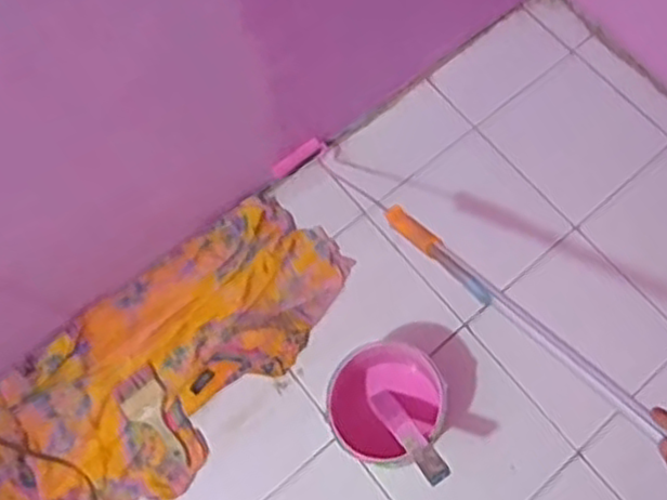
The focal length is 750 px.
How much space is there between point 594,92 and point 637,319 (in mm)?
499

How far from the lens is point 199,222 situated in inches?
58.57

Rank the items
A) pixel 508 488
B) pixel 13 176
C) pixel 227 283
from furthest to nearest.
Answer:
pixel 227 283 > pixel 508 488 > pixel 13 176

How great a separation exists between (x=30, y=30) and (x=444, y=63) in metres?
0.874

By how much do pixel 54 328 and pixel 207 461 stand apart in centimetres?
34.3

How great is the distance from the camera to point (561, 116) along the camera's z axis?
1.516 metres

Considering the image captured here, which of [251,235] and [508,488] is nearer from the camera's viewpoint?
[508,488]

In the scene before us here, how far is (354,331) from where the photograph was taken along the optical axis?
1.401 metres

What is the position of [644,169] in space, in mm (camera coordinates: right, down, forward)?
(646, -166, 1465)

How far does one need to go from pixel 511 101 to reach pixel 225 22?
67.7cm

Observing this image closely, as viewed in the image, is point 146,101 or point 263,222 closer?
point 146,101

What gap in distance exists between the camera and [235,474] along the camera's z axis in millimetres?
1353

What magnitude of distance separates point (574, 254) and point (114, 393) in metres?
0.858

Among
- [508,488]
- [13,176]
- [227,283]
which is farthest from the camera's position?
[227,283]

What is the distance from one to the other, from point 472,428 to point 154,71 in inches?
31.22

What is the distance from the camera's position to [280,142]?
145.5 cm

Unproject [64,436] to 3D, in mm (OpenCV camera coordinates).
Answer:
(-445, 309, 1385)

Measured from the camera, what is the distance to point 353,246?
144.2 cm

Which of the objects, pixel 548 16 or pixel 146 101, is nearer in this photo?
pixel 146 101

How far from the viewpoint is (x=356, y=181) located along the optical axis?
1.491 meters

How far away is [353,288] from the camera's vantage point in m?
1.420

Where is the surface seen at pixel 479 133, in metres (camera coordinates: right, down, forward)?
(0.301, -0.241, 1.497)

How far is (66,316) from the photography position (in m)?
1.363
